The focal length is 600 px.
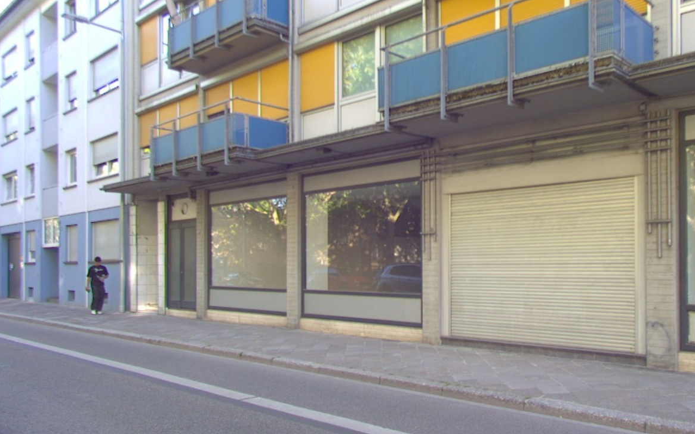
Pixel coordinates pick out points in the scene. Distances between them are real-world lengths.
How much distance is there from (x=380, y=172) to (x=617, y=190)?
15.6ft

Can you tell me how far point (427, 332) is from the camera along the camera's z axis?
34.0 feet

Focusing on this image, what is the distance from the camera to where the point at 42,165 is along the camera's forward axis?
86.7 ft

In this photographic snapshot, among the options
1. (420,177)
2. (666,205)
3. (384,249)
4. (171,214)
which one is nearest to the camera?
(666,205)

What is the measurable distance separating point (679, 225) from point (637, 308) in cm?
123

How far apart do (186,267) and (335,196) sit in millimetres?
5608

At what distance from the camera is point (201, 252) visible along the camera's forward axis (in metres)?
16.3

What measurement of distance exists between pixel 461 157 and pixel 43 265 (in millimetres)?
21783

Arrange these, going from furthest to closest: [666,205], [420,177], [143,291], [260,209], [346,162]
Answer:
[143,291]
[260,209]
[346,162]
[420,177]
[666,205]

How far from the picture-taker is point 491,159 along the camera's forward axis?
970 cm

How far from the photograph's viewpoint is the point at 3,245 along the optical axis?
101 feet

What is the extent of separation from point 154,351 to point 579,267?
8172mm

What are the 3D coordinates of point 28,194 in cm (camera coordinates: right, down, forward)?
(-1382, -87, 2779)

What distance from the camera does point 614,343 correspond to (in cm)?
802

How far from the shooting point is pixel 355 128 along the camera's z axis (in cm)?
1219

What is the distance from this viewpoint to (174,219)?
1771 centimetres

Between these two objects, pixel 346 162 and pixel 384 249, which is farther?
pixel 384 249

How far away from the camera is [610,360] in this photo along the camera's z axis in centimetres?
794

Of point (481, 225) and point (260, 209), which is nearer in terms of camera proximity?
point (481, 225)

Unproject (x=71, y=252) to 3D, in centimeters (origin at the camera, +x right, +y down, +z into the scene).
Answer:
(-1031, 136, 2367)

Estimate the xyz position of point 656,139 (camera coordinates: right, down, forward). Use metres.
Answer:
(4.13, -1.01, 7.65)

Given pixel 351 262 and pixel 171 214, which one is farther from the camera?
pixel 351 262

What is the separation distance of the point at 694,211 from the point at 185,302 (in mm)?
13200
